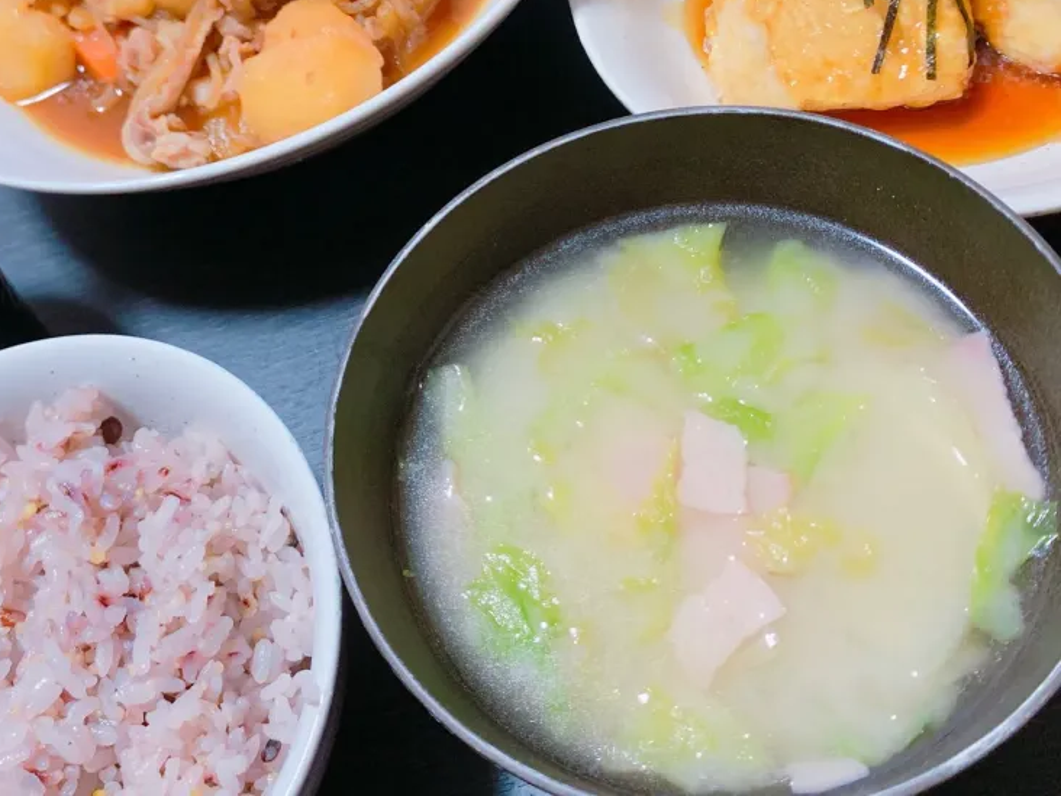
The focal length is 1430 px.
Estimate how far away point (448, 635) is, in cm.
21.9
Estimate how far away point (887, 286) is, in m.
0.233
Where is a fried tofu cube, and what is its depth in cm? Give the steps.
Pixel: (826, 26)
Opposite edges: (710, 6), (971, 55)
Span in pixels = √((971 − 710)² + (55 − 6)²) = 266 px
Real span ≈ 5.4 cm
Distance = focal length × real span ÷ span in pixels = 1430 × 5.4 ÷ 266 = 29.0 cm
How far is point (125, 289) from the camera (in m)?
0.313
